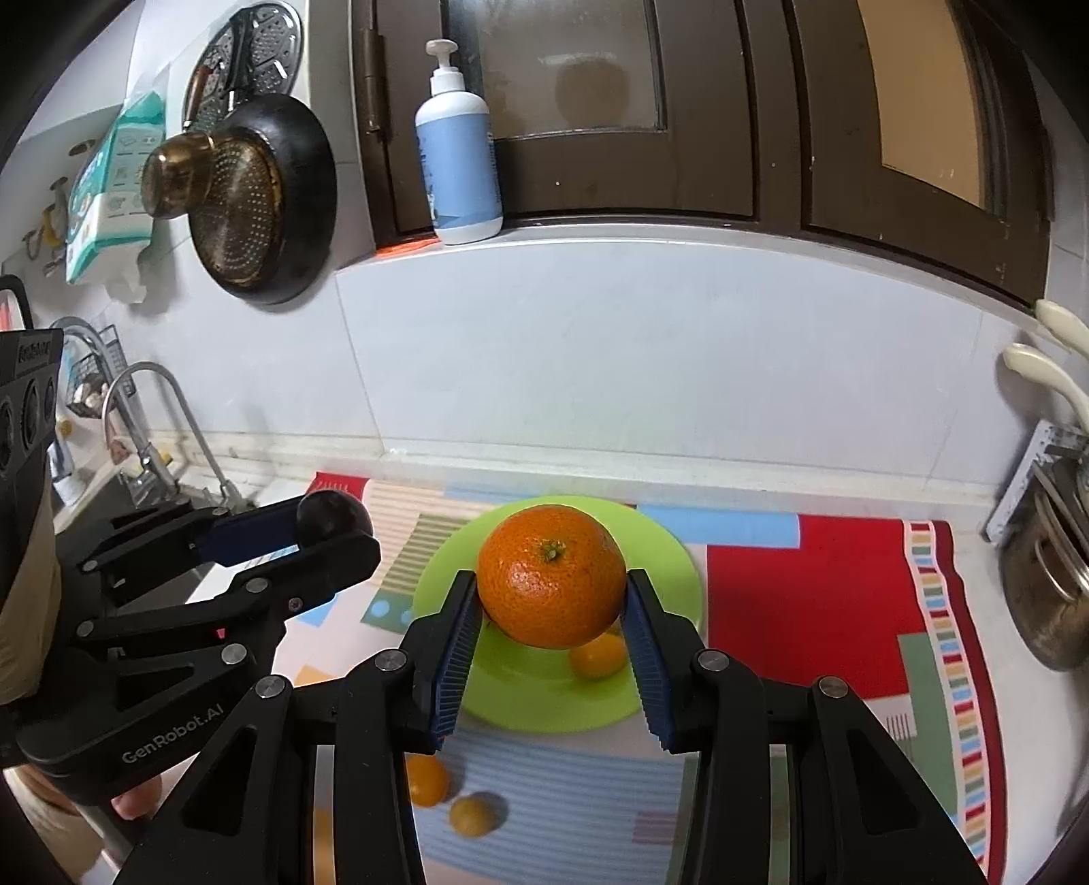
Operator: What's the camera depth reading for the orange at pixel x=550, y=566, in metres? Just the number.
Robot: 0.102
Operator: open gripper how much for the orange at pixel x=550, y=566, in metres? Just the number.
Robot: 0.040
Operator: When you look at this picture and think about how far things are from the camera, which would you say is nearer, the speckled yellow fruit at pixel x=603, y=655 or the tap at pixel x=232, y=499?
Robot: speckled yellow fruit
